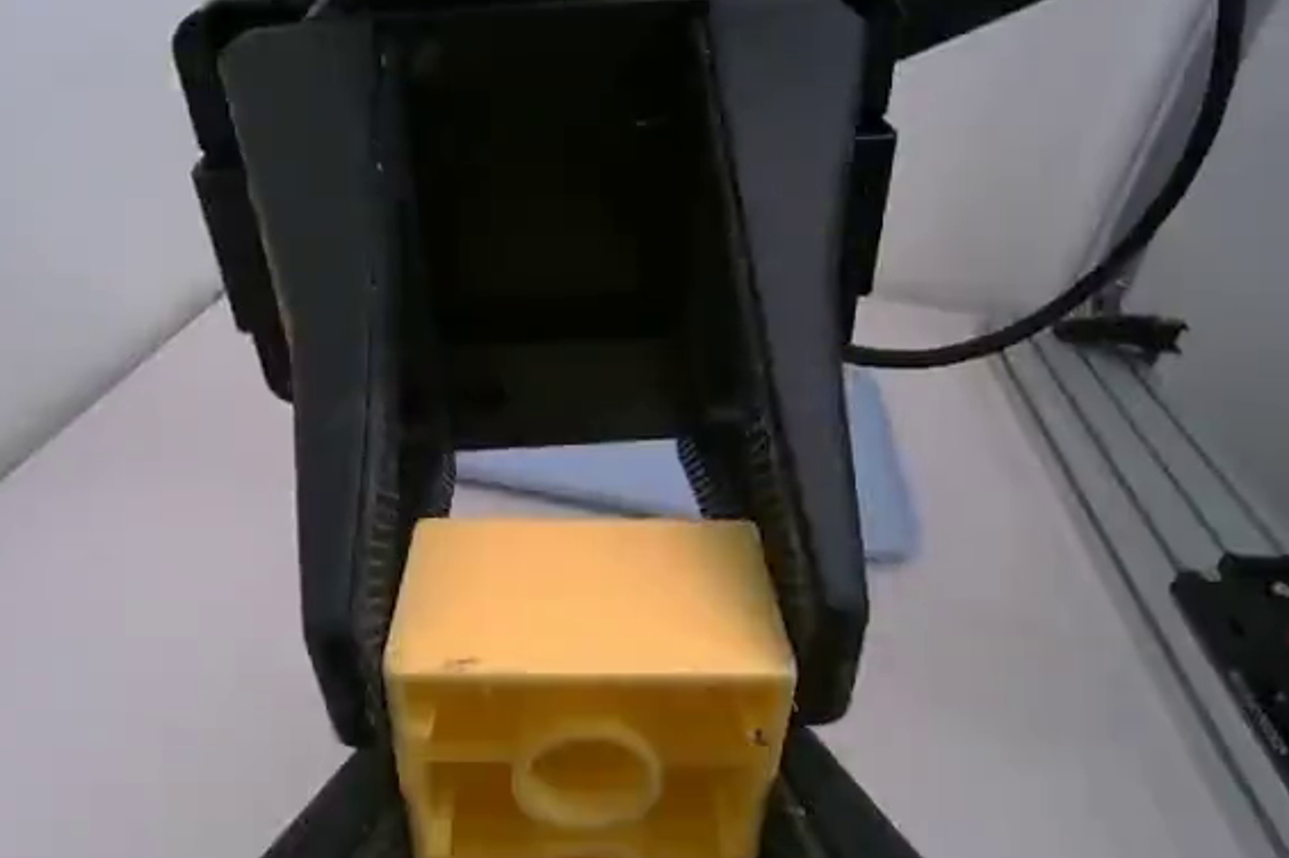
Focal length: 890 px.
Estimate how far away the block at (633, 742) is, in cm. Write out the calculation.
Real size ≈ 3.0 cm
Edge pixels: (395, 742), (781, 742)
Size in pixels = 781 − 395 = 386 px
Depth = focal length × real size / size in pixels = 890 × 3.0 / 386 = 6.9 cm
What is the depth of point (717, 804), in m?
0.07
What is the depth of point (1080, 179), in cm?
83.6
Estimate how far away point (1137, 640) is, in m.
0.53
